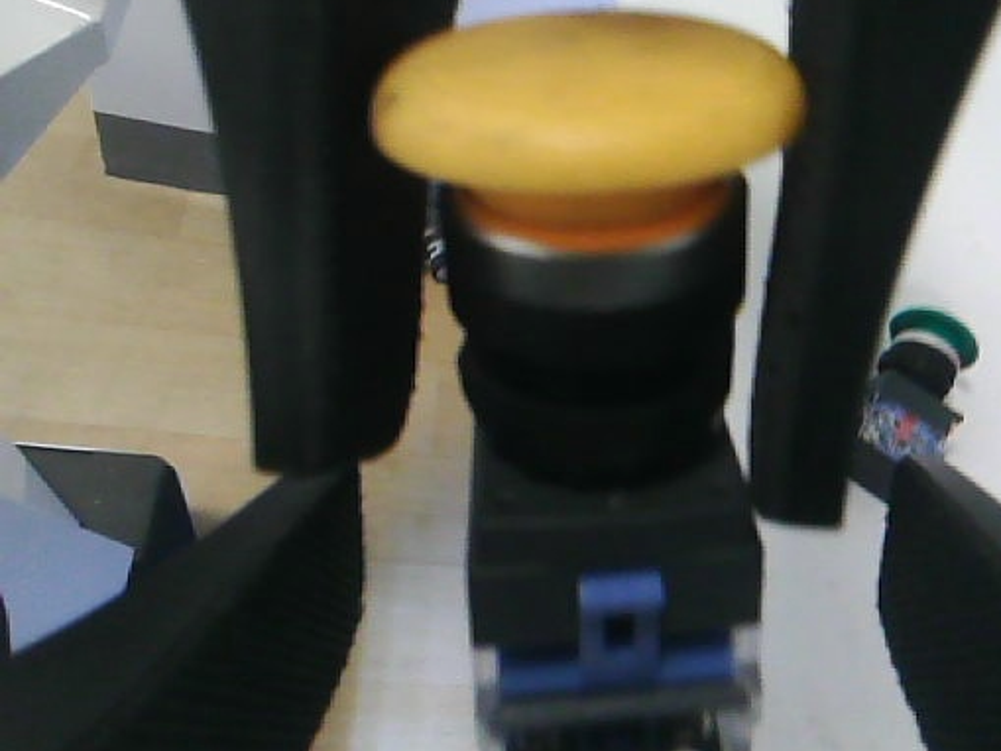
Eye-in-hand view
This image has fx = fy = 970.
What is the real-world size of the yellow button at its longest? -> I'd say 3.9 centimetres.
